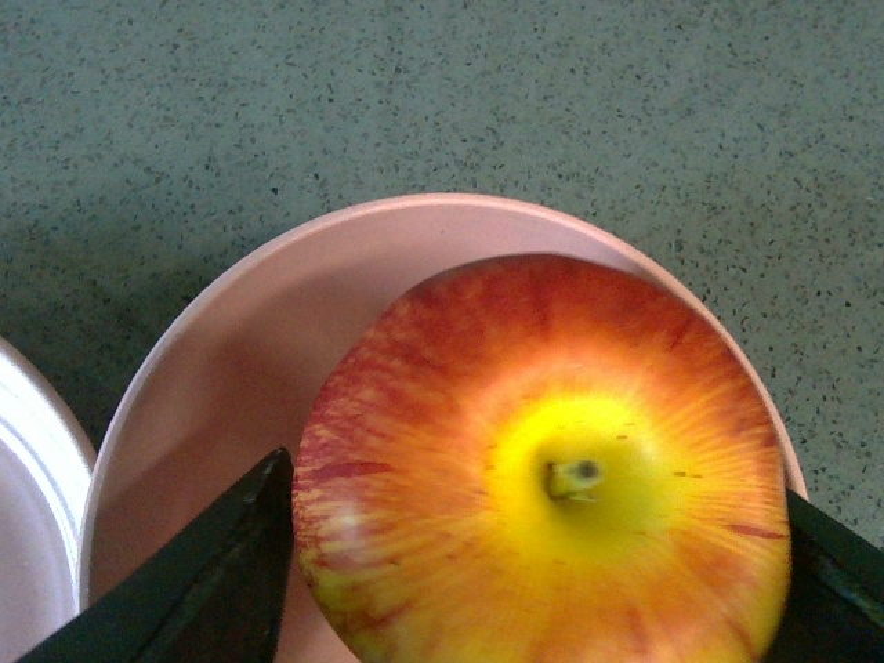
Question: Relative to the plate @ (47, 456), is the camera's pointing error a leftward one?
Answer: No.

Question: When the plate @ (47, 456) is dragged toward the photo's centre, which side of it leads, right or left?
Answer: Right.

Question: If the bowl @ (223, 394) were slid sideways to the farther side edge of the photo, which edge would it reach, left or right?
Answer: Right.

